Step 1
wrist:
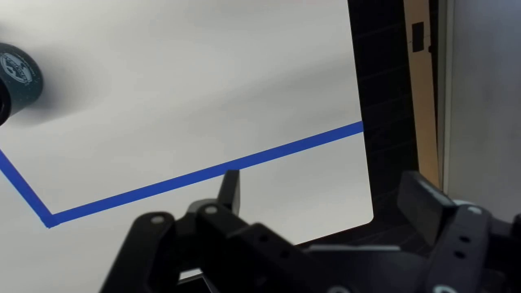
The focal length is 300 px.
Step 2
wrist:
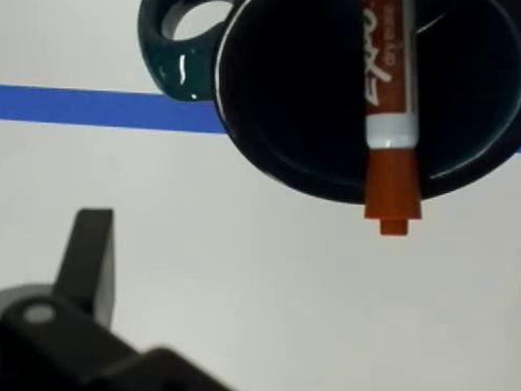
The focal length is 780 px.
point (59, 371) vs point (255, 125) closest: point (59, 371)
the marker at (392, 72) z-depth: 258 mm
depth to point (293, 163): 272 mm
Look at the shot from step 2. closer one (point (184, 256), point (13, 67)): point (13, 67)
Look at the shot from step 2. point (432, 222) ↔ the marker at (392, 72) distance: 178 mm
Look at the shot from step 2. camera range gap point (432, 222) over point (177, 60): 160 mm
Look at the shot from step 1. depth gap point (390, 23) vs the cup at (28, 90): 833 mm
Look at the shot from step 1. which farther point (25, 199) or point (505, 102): point (505, 102)
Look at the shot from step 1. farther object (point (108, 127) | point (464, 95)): point (464, 95)
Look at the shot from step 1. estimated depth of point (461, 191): 1494 mm
